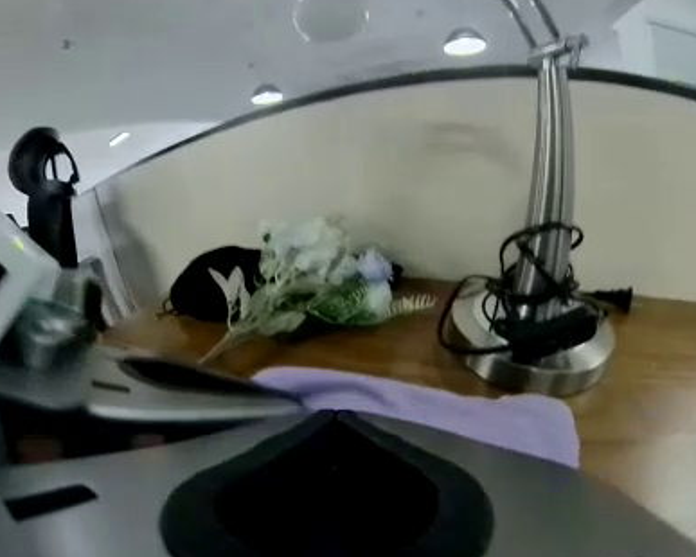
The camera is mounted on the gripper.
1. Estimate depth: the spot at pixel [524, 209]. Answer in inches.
About 11.1 inches
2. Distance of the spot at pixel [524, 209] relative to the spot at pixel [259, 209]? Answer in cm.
About 38.7 centimeters
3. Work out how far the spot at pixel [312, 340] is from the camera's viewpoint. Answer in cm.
About 27.2 centimeters
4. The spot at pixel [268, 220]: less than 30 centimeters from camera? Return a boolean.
False
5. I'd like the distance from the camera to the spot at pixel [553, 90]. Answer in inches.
About 5.5 inches
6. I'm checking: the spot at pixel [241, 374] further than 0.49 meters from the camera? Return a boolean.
False
